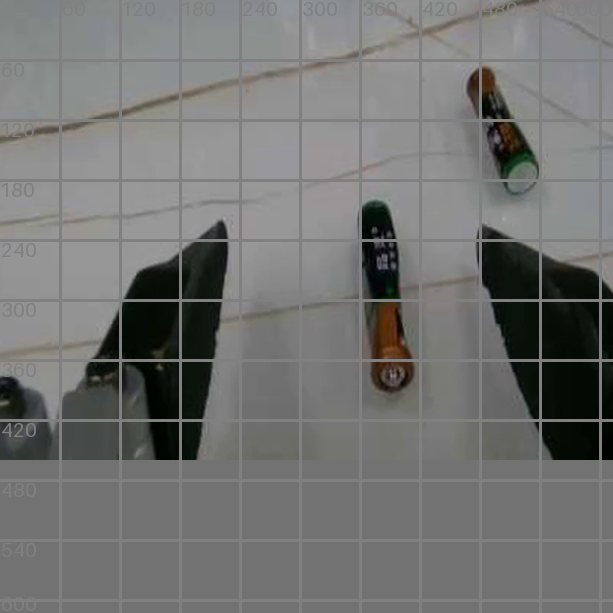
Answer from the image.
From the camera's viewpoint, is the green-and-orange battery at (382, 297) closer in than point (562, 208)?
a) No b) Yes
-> b
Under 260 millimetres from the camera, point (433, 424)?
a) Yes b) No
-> a
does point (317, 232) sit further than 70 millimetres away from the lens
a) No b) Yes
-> b
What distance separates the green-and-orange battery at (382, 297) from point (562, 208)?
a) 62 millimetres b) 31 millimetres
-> a
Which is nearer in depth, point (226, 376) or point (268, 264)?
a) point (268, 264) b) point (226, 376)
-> b
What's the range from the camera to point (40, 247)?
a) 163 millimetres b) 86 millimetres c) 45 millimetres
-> a
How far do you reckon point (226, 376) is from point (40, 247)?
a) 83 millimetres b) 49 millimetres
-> a
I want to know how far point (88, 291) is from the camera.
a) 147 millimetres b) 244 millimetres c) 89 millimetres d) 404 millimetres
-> a
